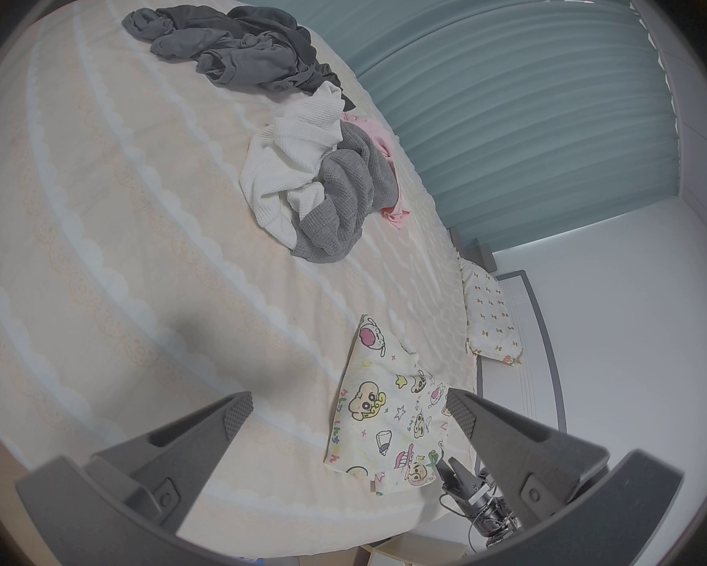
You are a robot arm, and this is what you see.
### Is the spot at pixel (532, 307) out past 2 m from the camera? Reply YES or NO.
NO

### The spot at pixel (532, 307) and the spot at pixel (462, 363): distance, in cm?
80.7 cm

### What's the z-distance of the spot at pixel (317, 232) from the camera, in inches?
8.1 in

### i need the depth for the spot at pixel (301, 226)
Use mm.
215 mm

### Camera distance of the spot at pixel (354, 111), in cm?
54.5 cm

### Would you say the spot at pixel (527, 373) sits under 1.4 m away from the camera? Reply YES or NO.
YES

